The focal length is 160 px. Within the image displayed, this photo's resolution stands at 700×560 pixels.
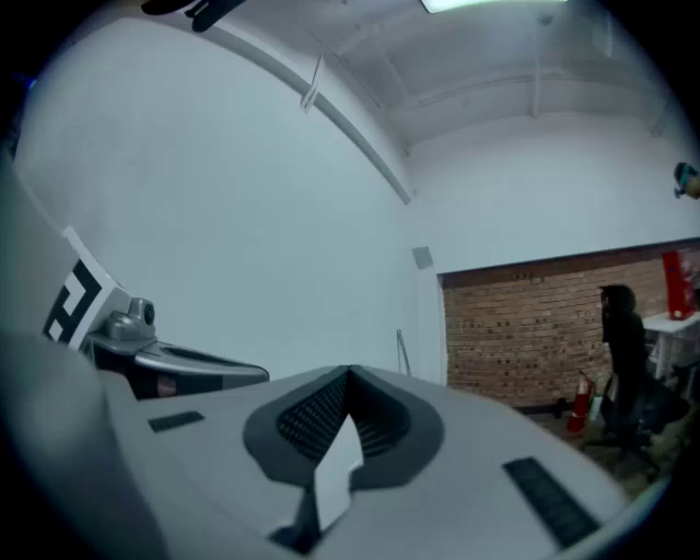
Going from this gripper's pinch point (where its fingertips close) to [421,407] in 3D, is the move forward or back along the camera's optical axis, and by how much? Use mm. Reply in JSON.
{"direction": "back", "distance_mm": 54}

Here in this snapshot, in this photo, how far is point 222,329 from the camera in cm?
29.5

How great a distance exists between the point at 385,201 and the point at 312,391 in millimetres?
1193

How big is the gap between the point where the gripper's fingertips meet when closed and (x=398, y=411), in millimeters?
56

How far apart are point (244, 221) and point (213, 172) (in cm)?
15.1

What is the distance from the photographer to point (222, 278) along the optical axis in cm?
30.8

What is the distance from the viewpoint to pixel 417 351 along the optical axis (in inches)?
49.85

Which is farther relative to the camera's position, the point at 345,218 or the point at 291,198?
the point at 345,218

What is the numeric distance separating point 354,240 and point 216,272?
1.796 feet

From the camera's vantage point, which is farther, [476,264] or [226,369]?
[476,264]

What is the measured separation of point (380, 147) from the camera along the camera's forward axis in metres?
0.982

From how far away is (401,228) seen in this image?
126.5cm

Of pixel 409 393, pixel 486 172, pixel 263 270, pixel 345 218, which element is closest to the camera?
pixel 409 393

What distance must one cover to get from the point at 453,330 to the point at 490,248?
2.675 ft

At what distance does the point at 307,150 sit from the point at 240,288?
57.0 centimetres

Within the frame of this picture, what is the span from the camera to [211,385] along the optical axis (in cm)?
7.9

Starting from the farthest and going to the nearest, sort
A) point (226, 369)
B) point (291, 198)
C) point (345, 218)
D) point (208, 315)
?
point (345, 218)
point (291, 198)
point (208, 315)
point (226, 369)

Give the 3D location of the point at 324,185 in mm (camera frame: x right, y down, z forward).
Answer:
(-106, -374, 596)

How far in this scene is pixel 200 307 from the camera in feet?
0.871

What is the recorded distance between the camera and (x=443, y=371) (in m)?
1.351

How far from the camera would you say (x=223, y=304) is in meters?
0.304

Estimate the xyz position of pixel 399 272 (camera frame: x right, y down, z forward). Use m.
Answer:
(0.333, -0.047, 1.101)

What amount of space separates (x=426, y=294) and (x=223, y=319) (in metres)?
1.461

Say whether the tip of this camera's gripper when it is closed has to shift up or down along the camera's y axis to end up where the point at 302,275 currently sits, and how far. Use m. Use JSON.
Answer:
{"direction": "up", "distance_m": 0.067}

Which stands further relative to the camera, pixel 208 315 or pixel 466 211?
pixel 466 211

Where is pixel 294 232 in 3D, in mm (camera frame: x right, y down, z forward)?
(-171, -143, 474)

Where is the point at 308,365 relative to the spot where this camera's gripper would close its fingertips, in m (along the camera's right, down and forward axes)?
(-0.120, 0.208, 0.350)
